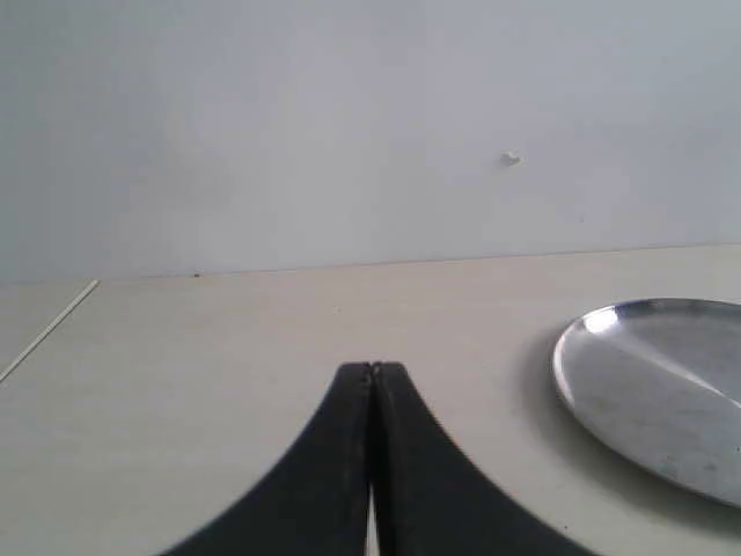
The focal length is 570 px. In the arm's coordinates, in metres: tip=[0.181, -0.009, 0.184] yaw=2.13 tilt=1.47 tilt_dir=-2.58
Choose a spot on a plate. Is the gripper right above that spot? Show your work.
Plate: pixel (660, 388)
Where the gripper would land: below the picture
Gap right in the picture ≈ 0.213 m
Gap up in the picture ≈ 0.262 m
Picture right, in the arm's axes = (cos(yaw), sin(yaw)) = (cos(2.13), sin(2.13)) = (-0.531, 0.848)
Picture up, in the arm's axes = (-sin(yaw), cos(yaw)) = (-0.848, -0.531)
Move = gap right * picture right + gap up * picture up = 0.213 * (-0.531, 0.848) + 0.262 * (-0.848, -0.531) = (-0.335, 0.042) m
Target = tip + move = (0.181, -0.009) + (-0.335, 0.042) = (-0.154, 0.033) m
Distance to move = sqrt((-0.335)^2 + 0.042^2) = 0.338 m
Lined up (within 0.02 m)? 0.338 >= 0.02, so no
